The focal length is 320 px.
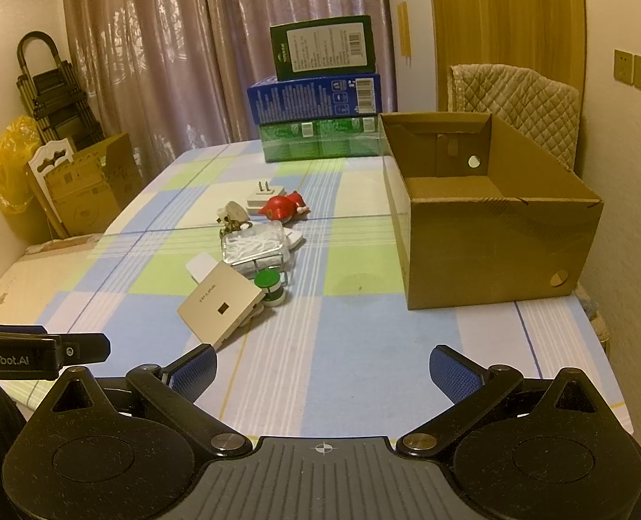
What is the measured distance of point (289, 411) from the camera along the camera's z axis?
0.264 meters

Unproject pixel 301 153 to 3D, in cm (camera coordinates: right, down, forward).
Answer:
(-4.2, -23.9, 70.8)

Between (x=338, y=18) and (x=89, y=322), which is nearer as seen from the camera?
(x=89, y=322)

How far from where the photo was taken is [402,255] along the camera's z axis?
1.193ft

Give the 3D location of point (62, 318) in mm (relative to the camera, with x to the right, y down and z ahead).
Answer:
(-409, 90, 395)

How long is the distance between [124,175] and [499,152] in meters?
1.409

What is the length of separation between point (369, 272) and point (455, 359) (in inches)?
11.50

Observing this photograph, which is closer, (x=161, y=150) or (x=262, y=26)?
(x=262, y=26)

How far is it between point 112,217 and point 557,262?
4.909 feet

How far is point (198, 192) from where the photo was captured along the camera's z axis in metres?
0.671

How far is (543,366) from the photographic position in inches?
9.87

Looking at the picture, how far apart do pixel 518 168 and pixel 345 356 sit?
39.1 cm

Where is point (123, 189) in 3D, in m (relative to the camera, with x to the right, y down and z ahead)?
(-0.863, -0.316, 1.230)

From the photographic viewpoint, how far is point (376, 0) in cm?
118.6

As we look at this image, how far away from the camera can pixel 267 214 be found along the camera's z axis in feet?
1.634

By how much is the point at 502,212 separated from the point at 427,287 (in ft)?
0.352

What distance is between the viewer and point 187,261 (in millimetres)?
472

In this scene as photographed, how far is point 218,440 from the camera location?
0.057 m

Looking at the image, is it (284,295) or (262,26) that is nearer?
(284,295)

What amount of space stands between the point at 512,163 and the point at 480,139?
0.321 feet

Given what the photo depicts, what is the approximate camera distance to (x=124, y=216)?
2.121 ft

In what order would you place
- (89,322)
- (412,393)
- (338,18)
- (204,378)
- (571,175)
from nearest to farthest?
(204,378)
(412,393)
(571,175)
(89,322)
(338,18)

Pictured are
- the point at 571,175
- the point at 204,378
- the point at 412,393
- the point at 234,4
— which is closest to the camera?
the point at 204,378
